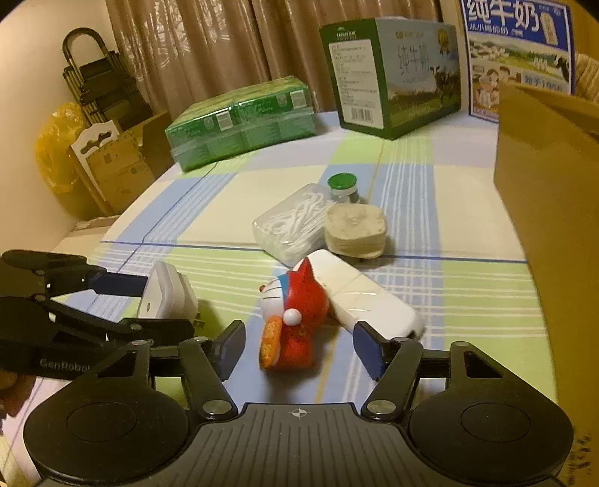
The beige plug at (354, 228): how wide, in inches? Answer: 1.9 inches.
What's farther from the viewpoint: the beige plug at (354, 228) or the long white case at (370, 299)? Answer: The beige plug.
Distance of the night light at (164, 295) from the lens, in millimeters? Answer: 172 millimeters.
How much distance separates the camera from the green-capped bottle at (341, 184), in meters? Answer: 0.274 meters.
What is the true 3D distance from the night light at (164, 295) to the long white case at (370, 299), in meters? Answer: 0.139 meters.
